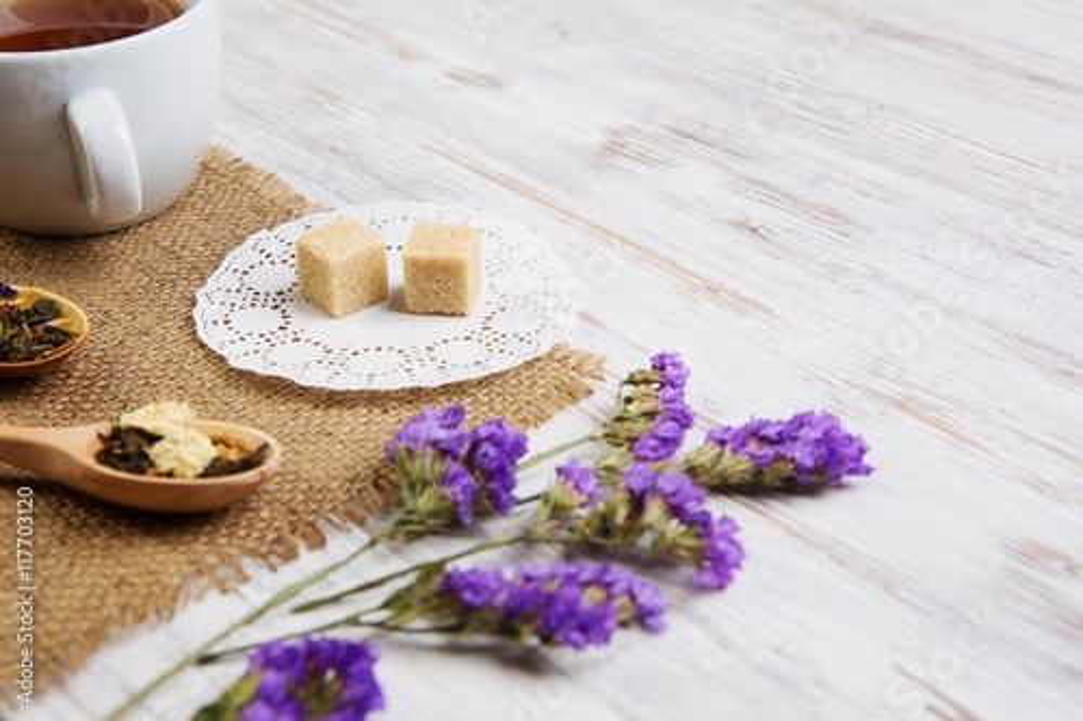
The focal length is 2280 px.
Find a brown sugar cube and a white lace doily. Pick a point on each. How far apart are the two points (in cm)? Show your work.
Brown sugar cube: at (343, 267), depth ≈ 65.4 cm
White lace doily: at (386, 330), depth ≈ 65.7 cm
Offset across the image ≈ 2.2 cm
Depth offset = 65.7 − 65.4 = 0.3 cm
Total distance = √(offset across the image² + depth offset²) = √(2.2² + 0.3²) = 2.2 cm
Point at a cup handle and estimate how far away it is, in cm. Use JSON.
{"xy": [105, 156], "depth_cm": 66.8}
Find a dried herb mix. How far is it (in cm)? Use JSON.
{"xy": [172, 444], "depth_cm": 58.2}
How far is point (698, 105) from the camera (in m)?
0.824
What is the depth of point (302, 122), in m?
0.806
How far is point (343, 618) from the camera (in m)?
0.561
